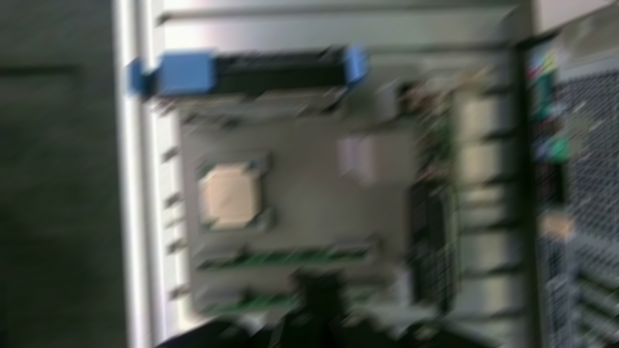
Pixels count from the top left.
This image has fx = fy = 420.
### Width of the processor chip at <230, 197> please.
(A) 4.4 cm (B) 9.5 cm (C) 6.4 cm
A

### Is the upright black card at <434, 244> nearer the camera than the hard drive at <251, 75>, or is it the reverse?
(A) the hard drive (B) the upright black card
A

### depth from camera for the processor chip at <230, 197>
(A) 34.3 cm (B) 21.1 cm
A

